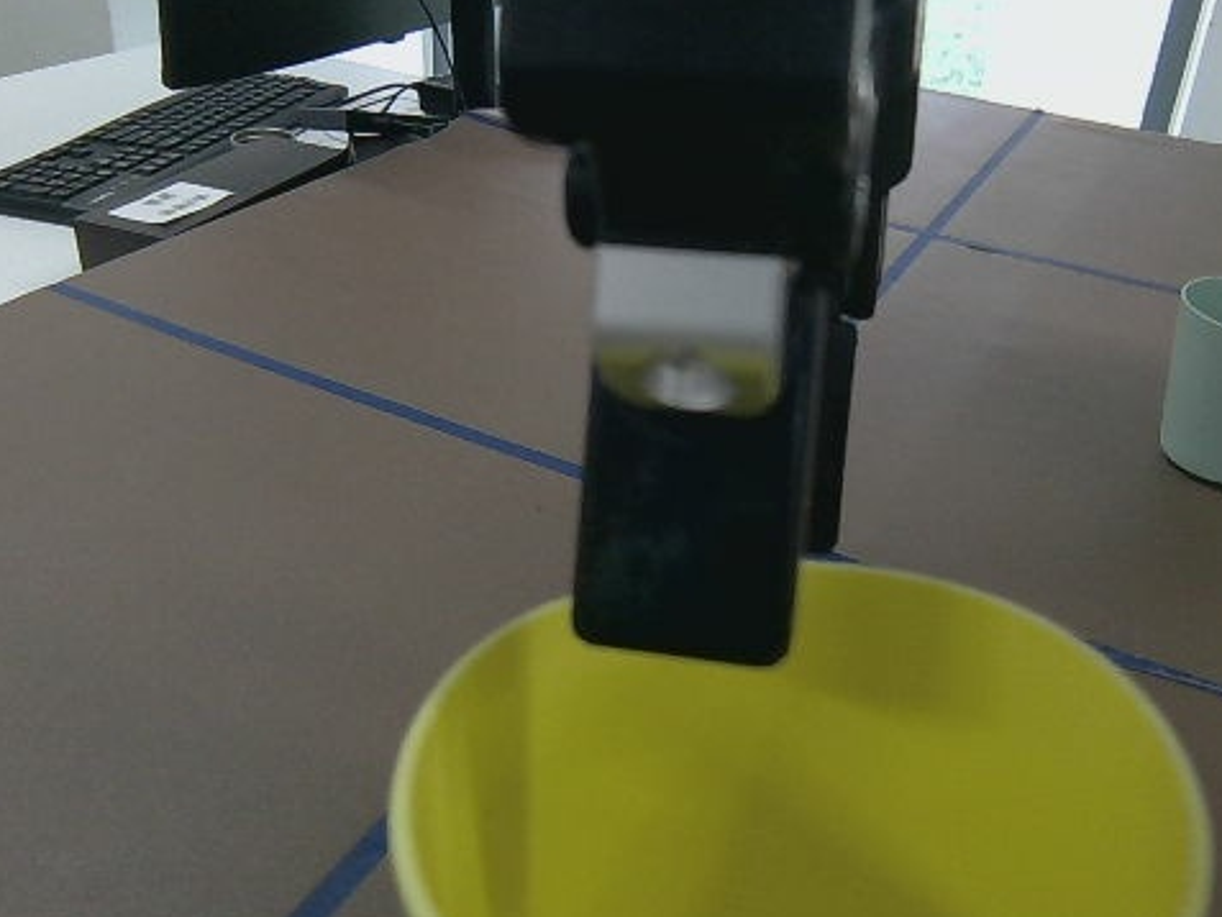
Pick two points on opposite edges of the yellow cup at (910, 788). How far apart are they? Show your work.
True size ≈ 8.3 cm
Edges: (393, 788), (1197, 788)
Apparent size = 1197 − 393 = 804 px
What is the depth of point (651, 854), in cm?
14.8
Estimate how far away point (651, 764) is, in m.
0.149
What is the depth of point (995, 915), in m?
0.148
